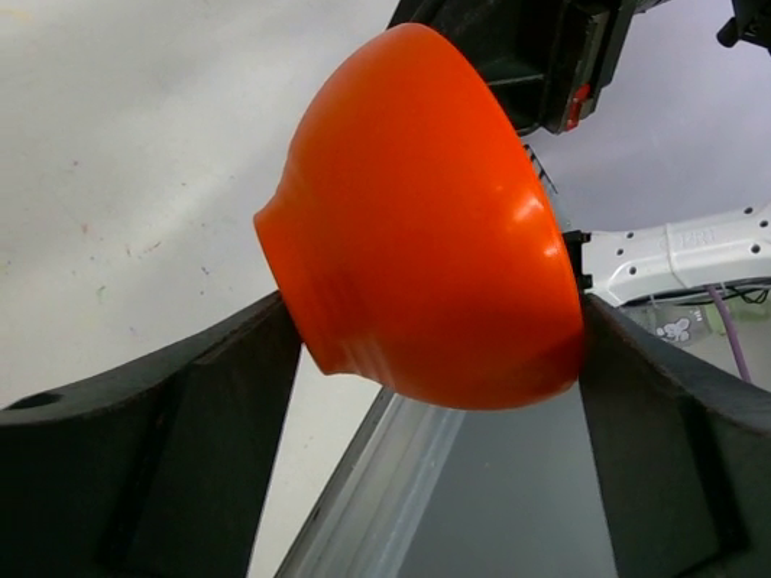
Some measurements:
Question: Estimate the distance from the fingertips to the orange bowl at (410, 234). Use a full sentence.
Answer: The orange bowl at (410, 234) sits 1.5in from the gripper's fingertips.

